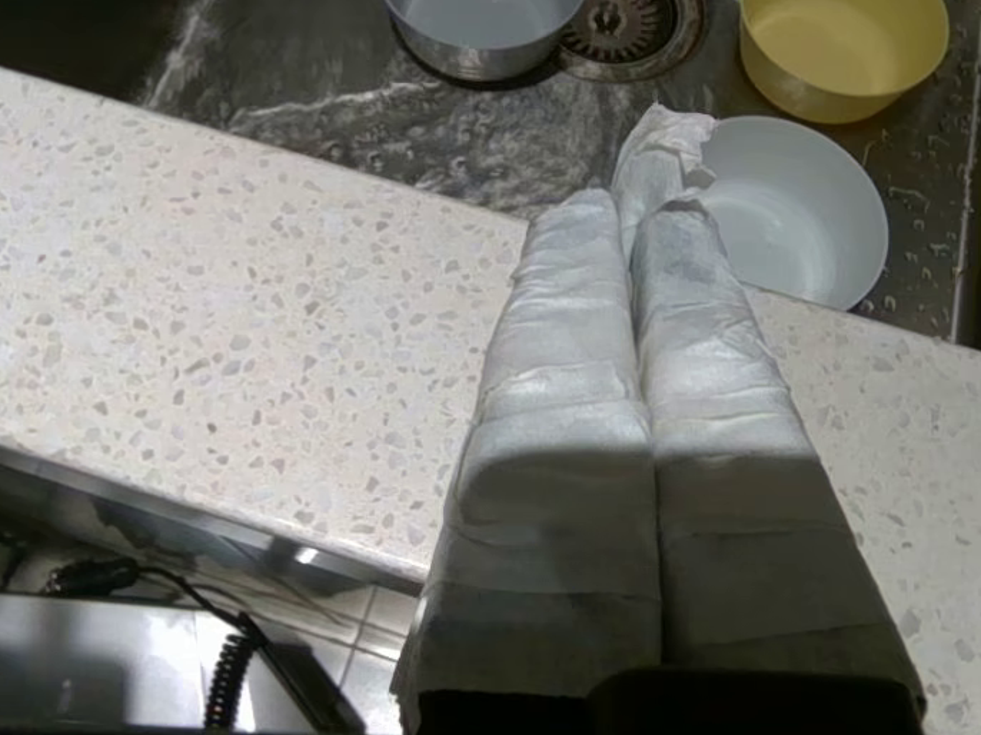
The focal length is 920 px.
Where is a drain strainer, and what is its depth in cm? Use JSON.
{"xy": [631, 36], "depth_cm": 55.1}
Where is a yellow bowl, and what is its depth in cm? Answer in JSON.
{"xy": [841, 0], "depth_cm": 55.2}
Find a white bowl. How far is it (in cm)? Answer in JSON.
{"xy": [790, 196], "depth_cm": 49.6}
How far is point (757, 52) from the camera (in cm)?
51.6
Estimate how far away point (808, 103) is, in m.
0.519
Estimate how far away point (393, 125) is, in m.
0.516
